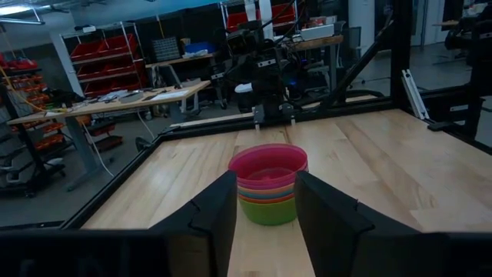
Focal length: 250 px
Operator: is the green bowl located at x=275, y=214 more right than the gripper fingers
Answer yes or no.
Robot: Yes
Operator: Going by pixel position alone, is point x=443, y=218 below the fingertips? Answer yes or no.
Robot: Yes
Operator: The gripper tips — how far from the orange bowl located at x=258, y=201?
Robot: Roughly 236 mm
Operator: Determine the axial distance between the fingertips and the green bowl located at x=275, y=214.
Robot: Roughly 193 mm
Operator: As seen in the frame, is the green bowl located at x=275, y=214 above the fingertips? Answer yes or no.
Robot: No
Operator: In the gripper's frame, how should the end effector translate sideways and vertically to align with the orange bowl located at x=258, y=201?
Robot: Right 4 mm, then down 136 mm
